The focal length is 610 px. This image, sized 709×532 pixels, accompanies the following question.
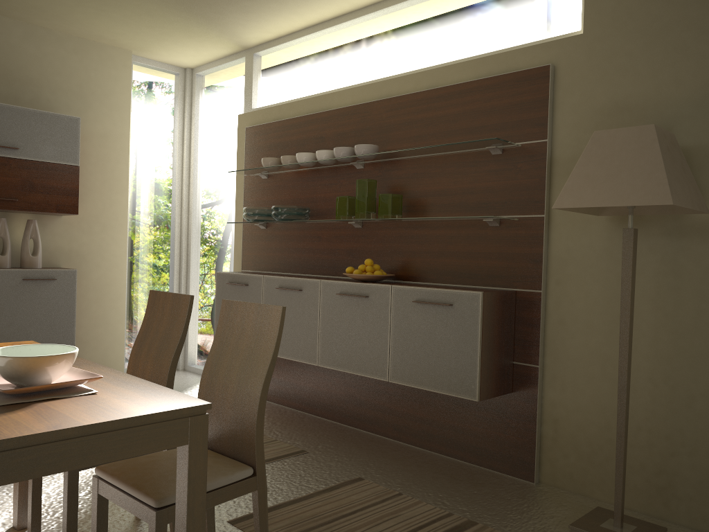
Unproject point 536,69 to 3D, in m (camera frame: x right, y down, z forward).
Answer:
(0.99, -1.07, 3.33)

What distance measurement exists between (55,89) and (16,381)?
4.18 metres

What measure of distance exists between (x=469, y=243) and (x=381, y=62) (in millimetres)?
1563

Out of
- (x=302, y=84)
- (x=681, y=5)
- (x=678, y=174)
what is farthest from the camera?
(x=302, y=84)

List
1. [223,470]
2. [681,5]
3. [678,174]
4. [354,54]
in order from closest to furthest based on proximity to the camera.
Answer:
[223,470], [678,174], [681,5], [354,54]

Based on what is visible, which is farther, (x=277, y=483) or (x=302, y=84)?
(x=302, y=84)

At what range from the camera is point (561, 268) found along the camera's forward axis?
3.26 m

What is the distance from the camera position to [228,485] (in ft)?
6.60

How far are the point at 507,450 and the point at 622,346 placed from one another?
1.04m

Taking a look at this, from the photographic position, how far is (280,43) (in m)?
5.12

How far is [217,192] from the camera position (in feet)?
19.0

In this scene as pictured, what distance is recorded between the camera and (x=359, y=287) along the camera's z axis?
12.4 feet

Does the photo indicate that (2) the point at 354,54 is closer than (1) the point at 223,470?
No

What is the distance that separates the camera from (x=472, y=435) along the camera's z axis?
3.60 meters

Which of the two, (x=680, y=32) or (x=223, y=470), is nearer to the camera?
(x=223, y=470)

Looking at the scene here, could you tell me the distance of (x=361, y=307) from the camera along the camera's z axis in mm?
3759

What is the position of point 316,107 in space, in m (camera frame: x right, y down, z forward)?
(-0.29, -1.20, 4.65)

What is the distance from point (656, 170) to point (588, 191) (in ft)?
0.89

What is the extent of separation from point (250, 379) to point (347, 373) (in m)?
2.22

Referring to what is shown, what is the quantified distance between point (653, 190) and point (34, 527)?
2.81m

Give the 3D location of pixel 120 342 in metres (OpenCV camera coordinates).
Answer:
(-2.14, 0.70, 5.61)

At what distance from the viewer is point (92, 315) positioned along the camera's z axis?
5.42m

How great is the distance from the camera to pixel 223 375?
2251 mm
